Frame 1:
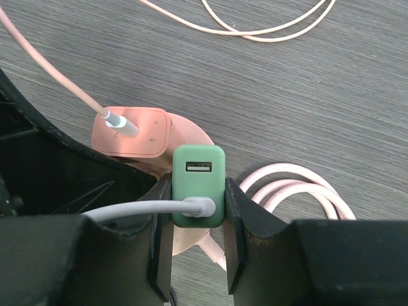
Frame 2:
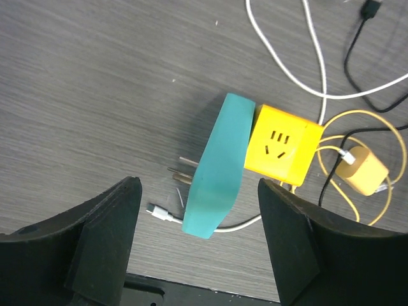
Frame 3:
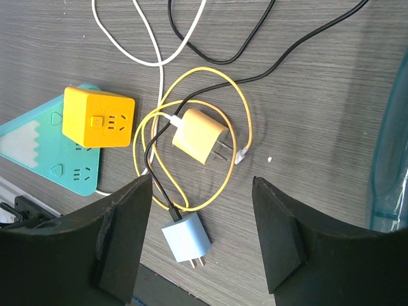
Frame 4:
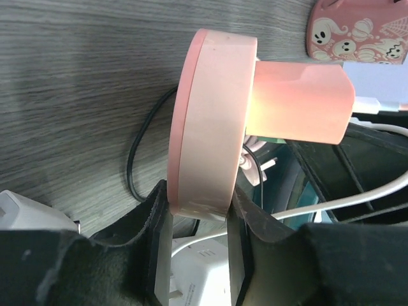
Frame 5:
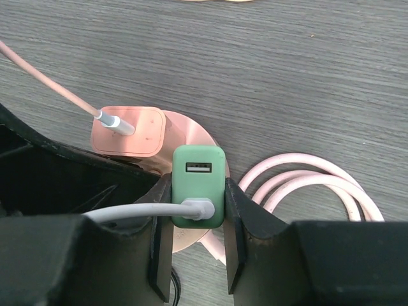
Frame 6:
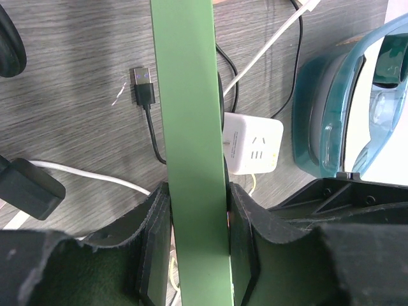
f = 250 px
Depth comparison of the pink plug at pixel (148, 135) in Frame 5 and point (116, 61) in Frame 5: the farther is point (116, 61) in Frame 5.
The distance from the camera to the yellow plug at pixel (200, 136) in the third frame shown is 9.5 inches.
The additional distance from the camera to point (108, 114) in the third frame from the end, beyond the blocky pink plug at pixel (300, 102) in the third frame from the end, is 1.4 inches.
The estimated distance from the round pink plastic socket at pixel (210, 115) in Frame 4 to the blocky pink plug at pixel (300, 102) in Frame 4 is 1.7 inches.
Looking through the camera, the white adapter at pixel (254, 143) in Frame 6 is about 9.4 inches away.
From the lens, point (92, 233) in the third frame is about 2.9 inches away.
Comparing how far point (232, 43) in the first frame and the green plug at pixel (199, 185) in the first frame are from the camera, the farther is point (232, 43) in the first frame.
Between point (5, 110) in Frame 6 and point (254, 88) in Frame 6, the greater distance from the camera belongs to point (254, 88) in Frame 6.
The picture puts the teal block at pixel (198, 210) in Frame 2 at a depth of 7.5 inches.
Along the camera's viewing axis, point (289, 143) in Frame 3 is 9.1 inches out.
